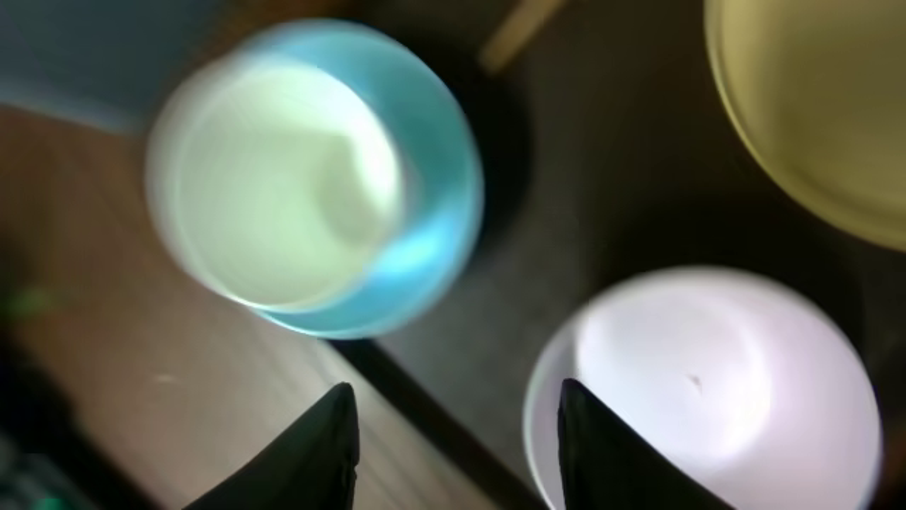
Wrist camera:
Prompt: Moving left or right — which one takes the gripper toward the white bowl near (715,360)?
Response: right

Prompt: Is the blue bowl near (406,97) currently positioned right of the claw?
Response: no

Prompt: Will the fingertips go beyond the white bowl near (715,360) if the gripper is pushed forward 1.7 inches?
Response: no

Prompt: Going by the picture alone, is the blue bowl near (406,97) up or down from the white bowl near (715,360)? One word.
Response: up

